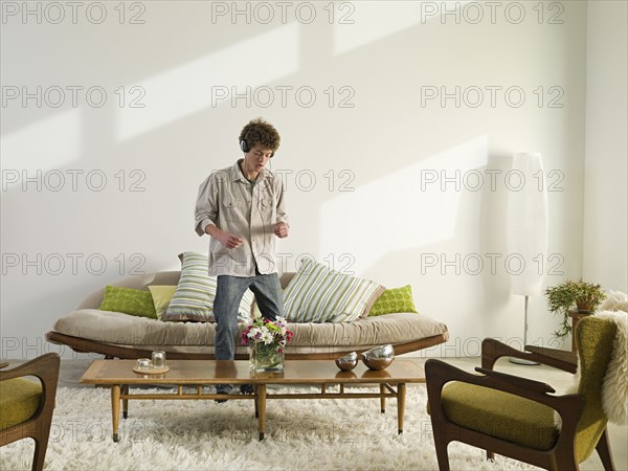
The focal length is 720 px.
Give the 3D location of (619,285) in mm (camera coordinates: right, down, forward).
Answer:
(2337, 381, 5543)

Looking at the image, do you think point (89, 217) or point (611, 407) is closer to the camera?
point (611, 407)

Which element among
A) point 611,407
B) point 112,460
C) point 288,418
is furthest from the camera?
point 288,418

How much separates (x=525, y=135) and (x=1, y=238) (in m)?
4.29

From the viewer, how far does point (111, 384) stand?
11.3 feet

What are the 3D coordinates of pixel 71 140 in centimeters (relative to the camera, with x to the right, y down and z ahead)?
(-189, -74, 565)

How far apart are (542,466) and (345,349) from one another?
2.19 meters

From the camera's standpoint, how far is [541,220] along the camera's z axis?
18.7 ft

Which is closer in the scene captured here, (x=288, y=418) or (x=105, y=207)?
(x=288, y=418)

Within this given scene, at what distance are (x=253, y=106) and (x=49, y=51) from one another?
163 cm

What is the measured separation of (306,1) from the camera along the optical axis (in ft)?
19.1

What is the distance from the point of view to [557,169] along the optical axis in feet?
19.9

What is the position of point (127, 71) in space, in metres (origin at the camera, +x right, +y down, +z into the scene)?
(-1.47, -1.29, 5.69)

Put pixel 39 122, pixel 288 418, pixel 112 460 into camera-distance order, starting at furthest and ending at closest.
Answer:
1. pixel 39 122
2. pixel 288 418
3. pixel 112 460

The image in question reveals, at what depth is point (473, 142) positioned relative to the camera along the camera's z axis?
19.7 ft

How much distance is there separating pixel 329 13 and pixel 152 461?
394 cm

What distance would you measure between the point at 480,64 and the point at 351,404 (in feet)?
10.6

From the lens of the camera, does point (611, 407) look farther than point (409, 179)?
No

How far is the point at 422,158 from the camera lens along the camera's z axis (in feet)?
19.5

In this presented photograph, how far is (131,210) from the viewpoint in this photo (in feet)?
18.7

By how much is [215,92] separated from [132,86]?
0.65 meters

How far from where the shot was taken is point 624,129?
5480 millimetres

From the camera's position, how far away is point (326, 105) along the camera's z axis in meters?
5.86
